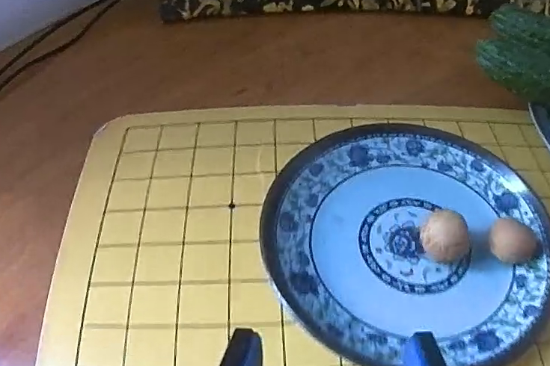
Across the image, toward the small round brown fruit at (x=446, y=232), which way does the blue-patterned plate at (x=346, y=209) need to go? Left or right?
Right
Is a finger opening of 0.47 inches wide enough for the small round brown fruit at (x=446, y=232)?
Nope
